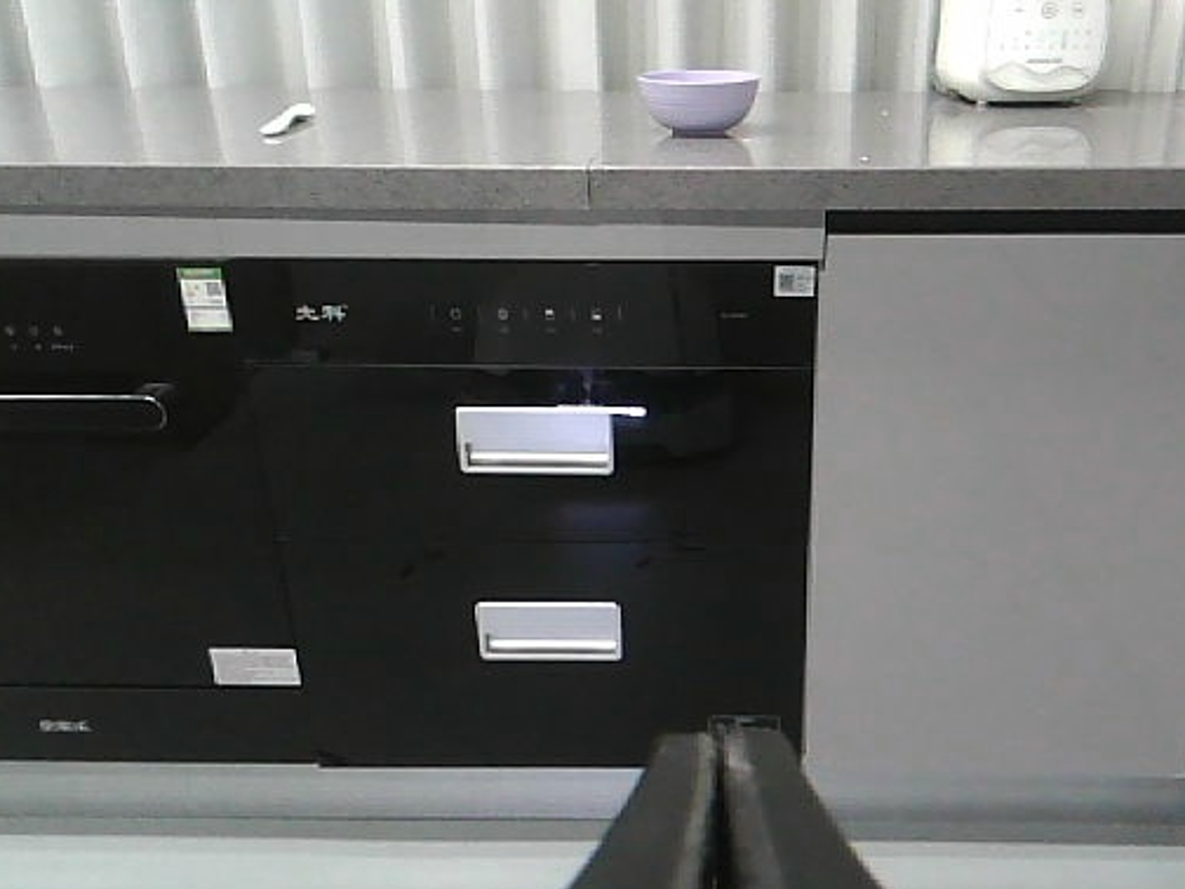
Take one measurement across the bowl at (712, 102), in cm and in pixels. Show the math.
True size ≈ 11.3 cm
Endpoints: (645, 102), (751, 102)
Size in the image = 751 − 645 = 106 px
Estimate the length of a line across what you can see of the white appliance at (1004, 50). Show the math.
True size ≈ 20.8 cm
Endpoints: (936, 50), (1103, 50)
Size in the image = 1103 − 936 = 167 px
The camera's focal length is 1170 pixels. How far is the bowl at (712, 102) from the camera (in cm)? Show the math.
Distance = focal length × true size ÷ size in the image = 1170 × 11.3 ÷ 106 = 124.7 cm
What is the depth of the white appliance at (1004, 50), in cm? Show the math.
Distance = focal length × true size ÷ size in the image = 1170 × 20.8 ÷ 167 = 145.7 cm
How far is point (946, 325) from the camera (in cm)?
116.4
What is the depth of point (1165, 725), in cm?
138.2
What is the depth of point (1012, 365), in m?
1.181
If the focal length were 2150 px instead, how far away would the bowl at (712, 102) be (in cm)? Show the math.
Distance = focal length × true size ÷ size in the image = 2150 × 11.3 ÷ 106 = 229.2 cm
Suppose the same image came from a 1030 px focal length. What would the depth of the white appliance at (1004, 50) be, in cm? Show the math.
Distance = focal length × true size ÷ size in the image = 1030 × 20.8 ÷ 167 = 128.3 cm
